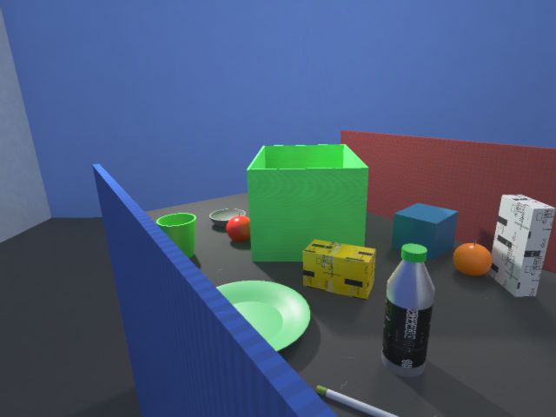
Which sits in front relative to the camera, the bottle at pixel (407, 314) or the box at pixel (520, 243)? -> The bottle
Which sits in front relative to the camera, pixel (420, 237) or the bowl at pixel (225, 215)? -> Pixel (420, 237)
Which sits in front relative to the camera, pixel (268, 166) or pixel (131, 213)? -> Pixel (131, 213)
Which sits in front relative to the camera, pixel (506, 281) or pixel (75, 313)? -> Pixel (506, 281)
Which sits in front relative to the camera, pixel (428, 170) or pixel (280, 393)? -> Pixel (280, 393)
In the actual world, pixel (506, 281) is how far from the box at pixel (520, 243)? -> 89 mm
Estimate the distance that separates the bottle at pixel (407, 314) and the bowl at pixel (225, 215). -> 736 mm
